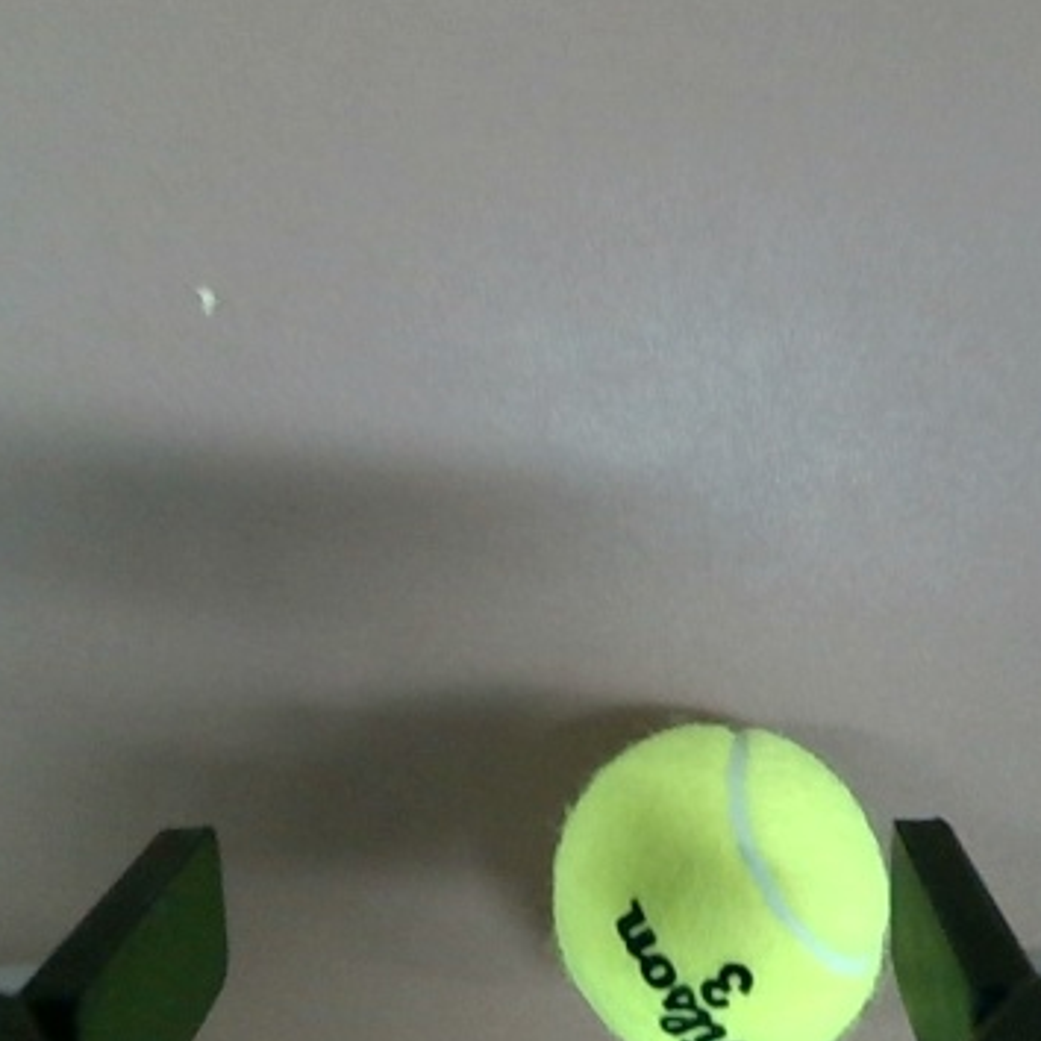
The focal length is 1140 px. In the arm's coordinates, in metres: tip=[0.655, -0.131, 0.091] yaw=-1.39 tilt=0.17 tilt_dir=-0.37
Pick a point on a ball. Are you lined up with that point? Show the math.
Ball: at (721, 877)
Going straight down, the gripper lands at: (545, 718)
Gap right in the picture ≈ 0.030 m
Gap up in the picture ≈ -0.019 m
Picture right, in the arm's axes = (cos(yaw), sin(yaw)) = (cos(-1.39), sin(-1.39)) = (0.180, -0.984)
Picture up, in the arm's axes = (-sin(yaw), cos(yaw)) = (0.984, 0.180)
Move = gap right × picture right + gap up × picture up = 0.030 × (0.180, -0.984) + (-0.019) × (0.984, 0.180) = (-0.013, -0.033) m
Target = tip + move = (0.655, -0.131) + (-0.013, -0.033) = (0.642, -0.164) m
Distance to move = √((-0.013)² + (-0.033)²) = 0.035 m
Lined up (within 0.02 m)? 0.035 ≥ 0.02, so no
